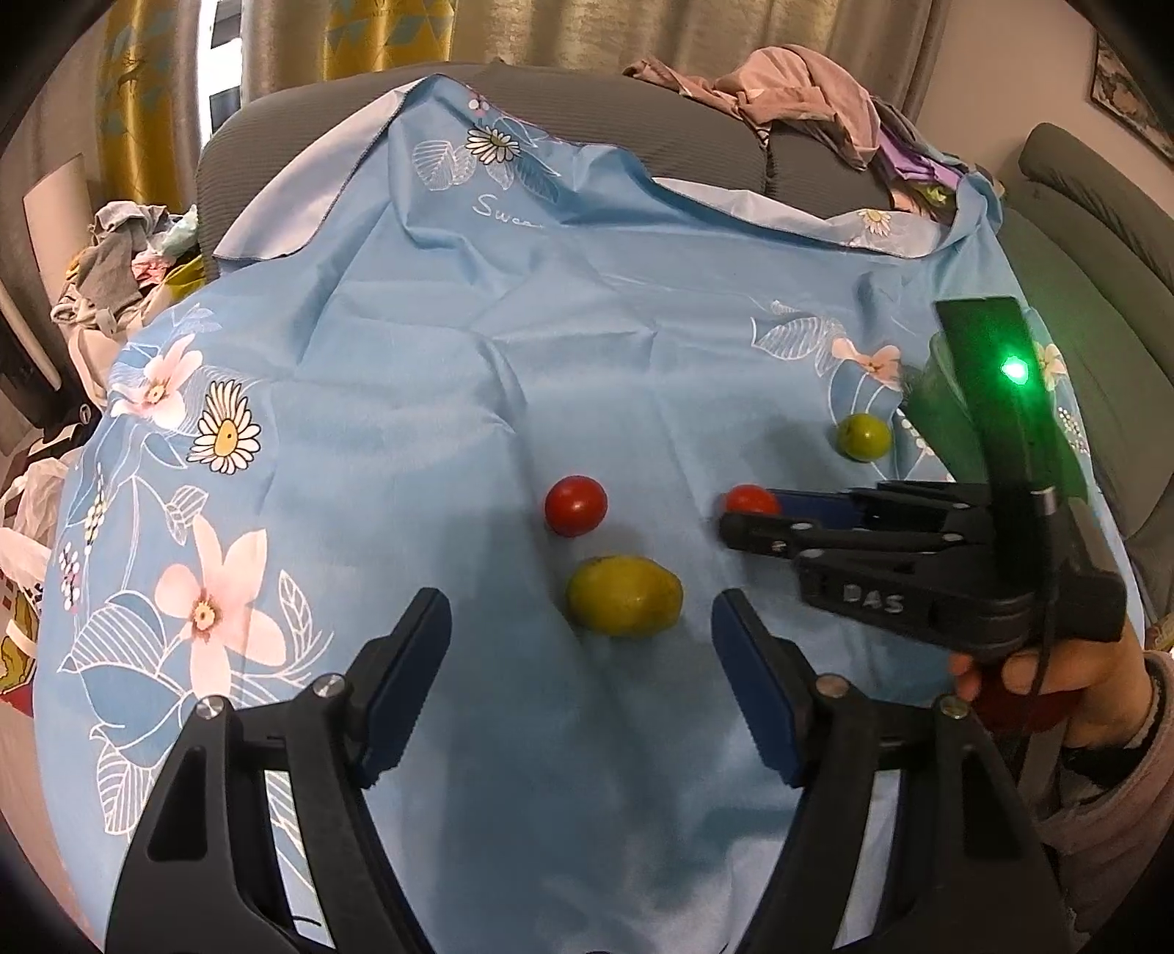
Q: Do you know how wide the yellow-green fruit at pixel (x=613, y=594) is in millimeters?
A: 31
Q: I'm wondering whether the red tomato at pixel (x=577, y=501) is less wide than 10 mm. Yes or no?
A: No
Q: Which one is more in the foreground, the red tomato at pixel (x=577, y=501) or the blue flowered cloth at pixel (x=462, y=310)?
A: red tomato
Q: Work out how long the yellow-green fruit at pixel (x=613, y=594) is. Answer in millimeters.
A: 46
